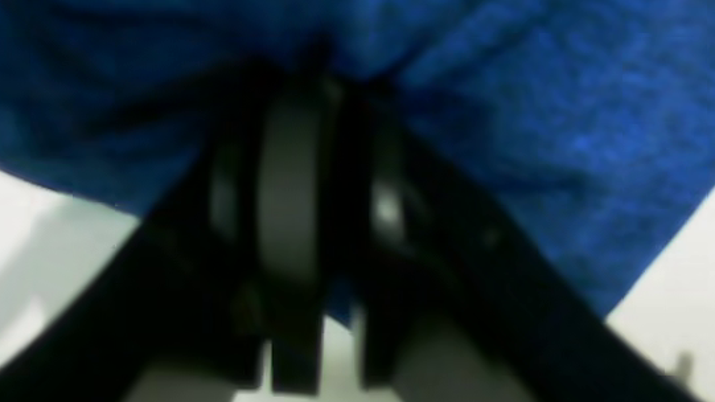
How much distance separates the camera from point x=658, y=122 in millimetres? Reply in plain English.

That's 108 mm.

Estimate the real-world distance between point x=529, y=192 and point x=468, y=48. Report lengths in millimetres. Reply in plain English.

About 24 mm apart.

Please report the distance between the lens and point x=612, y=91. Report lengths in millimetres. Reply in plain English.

The depth is 105 mm.

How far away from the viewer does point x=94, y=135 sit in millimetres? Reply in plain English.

Estimated at 106 mm.

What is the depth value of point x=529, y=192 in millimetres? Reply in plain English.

Depth: 111 mm.

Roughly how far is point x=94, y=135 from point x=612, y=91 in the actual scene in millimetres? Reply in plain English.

Best guess: 76 mm.

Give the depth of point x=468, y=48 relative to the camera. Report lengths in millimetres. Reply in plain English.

It's roughly 103 mm from the lens.

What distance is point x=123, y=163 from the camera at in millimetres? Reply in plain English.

108 mm.

